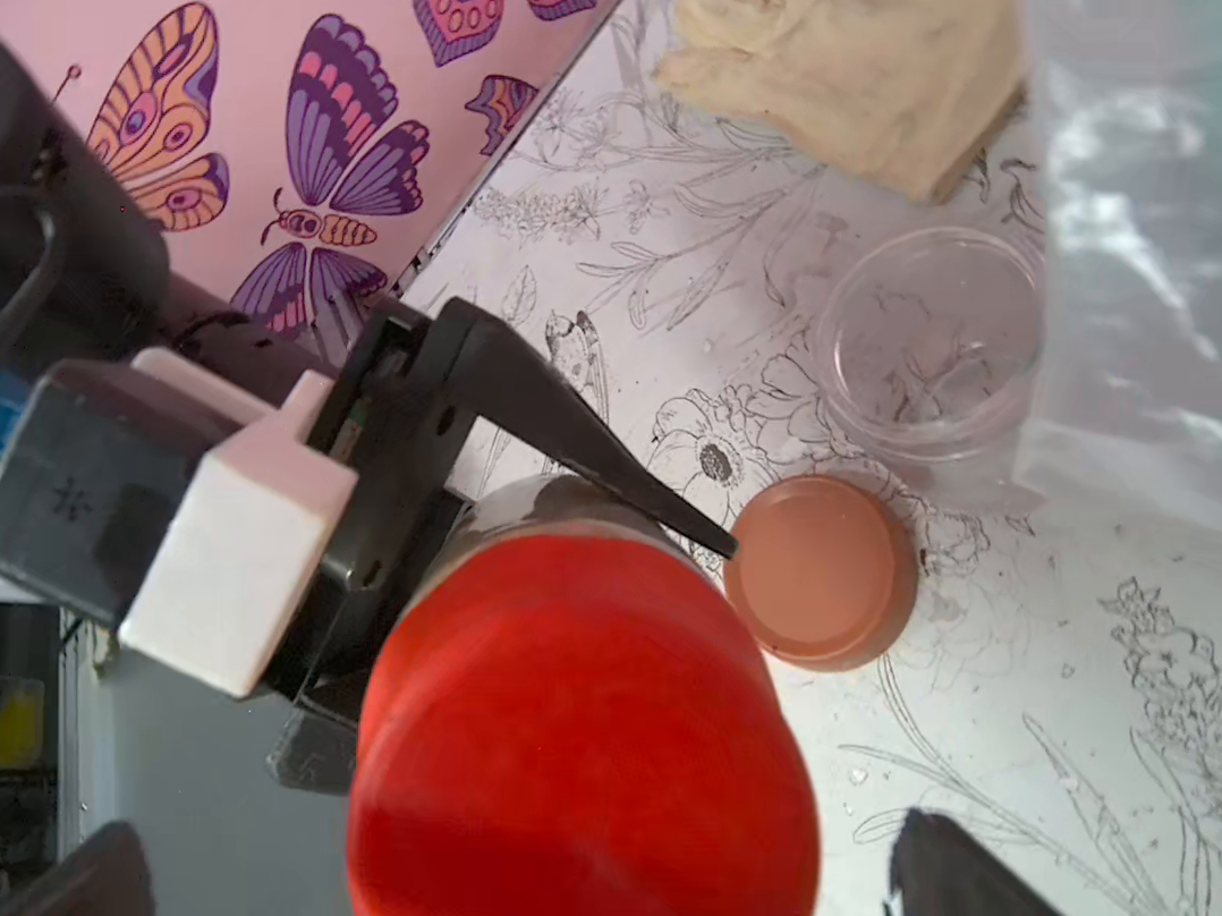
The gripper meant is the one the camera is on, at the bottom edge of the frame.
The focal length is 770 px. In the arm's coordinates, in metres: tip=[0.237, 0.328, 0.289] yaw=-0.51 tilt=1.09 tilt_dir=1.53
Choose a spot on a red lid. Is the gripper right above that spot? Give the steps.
Red lid: at (579, 822)
Spot straight below the gripper: (523, 868)
Offset right in the picture ≈ 0.008 m
Offset up in the picture ≈ 0.006 m
Picture right, in the arm's axes = (cos(yaw), sin(yaw)) = (cos(-0.51), sin(-0.51)) = (0.873, -0.488)
Picture up, in the arm's axes = (-sin(yaw), cos(yaw)) = (0.488, 0.873)
Move = offset right × picture right + offset up × picture up = 0.008 × (0.873, -0.488) + 0.006 × (0.488, 0.873) = (0.010, 0.001) m
New position = tip + move = (0.237, 0.328) + (0.010, 0.001) = (0.247, 0.329) m
Distance to move = √(0.010² + 0.001²) = 0.010 m
Lined up (within 0.02 m)? 0.010 < 0.02, so yes
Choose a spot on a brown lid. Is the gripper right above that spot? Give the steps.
Brown lid: at (820, 574)
Spot straight below the gripper: (523, 868)
Offset right in the picture ≈ -0.048 m, after correcting for the viewing angle (in raw pixels, the point is right of the landing spot)
Offset up in the picture ≈ 0.102 m
Picture right, in the arm's axes = (cos(yaw), sin(yaw)) = (cos(-0.51), sin(-0.51)) = (0.873, -0.488)
Picture up, in the arm's axes = (-sin(yaw), cos(yaw)) = (0.488, 0.873)
Move = offset right × picture right + offset up × picture up = -0.048 × (0.873, -0.488) + 0.102 × (0.488, 0.873) = (0.008, 0.112) m
New position = tip + move = (0.237, 0.328) + (0.008, 0.112) = (0.245, 0.440) m
Distance to move = √(0.008² + 0.112²) = 0.112 m
Lined up (within 0.02 m)? 0.112 ≥ 0.02, so no
